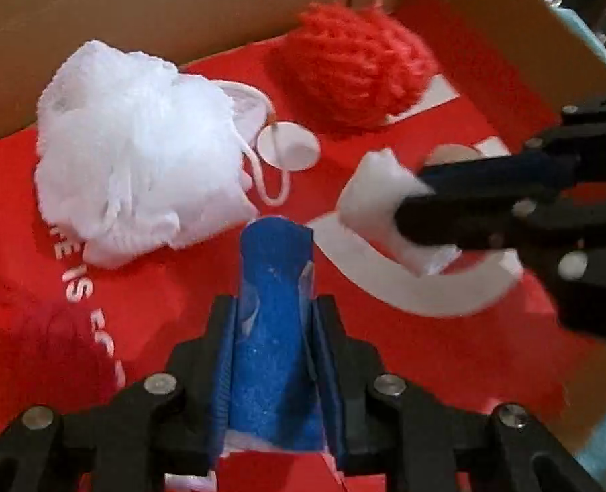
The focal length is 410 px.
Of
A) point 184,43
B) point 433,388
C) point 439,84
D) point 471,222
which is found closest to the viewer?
point 471,222

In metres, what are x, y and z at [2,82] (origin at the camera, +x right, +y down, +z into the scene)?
(-0.149, -0.078, 0.152)

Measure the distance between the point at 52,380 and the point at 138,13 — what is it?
0.562 feet

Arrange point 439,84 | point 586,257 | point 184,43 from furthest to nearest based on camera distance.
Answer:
point 439,84 > point 184,43 > point 586,257

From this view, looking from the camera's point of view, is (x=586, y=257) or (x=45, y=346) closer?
(x=586, y=257)

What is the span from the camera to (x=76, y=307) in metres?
0.155

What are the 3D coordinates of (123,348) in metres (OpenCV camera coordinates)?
(-0.072, 0.043, 0.154)

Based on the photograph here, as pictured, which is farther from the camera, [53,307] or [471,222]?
[53,307]

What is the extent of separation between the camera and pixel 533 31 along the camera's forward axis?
0.628ft

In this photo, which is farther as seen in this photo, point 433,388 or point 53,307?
point 433,388

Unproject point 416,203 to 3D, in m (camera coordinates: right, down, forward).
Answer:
(0.038, -0.014, 0.132)

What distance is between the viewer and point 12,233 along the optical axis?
0.527 feet

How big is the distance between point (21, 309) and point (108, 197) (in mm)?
74

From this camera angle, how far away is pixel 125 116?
0.121 meters

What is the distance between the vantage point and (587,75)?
0.572ft

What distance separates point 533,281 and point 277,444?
161 mm

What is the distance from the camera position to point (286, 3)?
0.209m

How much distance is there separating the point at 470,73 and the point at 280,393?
234 mm

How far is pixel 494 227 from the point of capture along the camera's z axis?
110 millimetres

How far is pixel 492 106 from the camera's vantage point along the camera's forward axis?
232mm

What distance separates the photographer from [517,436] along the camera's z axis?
6.6 centimetres

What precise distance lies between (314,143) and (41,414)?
6.88 inches

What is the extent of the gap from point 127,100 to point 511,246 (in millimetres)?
127
